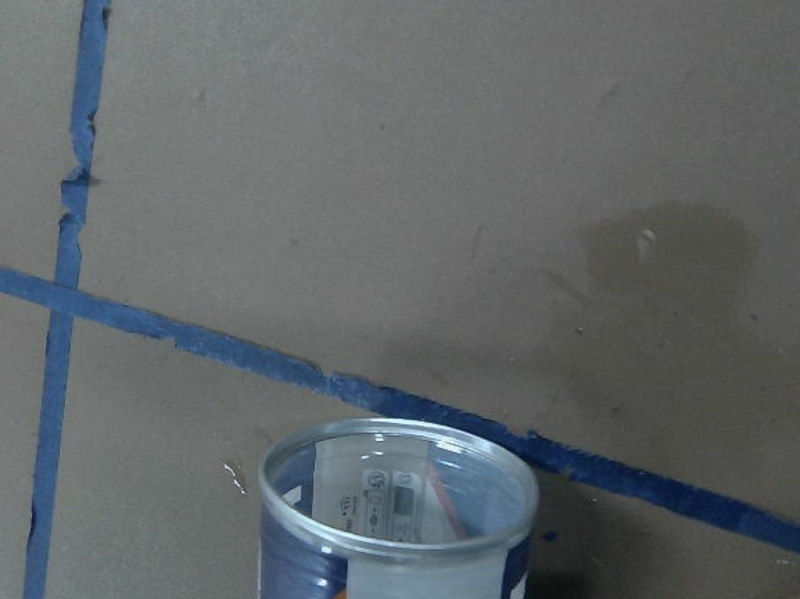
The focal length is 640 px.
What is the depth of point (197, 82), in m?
0.206
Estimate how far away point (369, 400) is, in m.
0.214
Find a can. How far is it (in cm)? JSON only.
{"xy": [398, 547], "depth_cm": 14.5}
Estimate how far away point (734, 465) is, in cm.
19.0
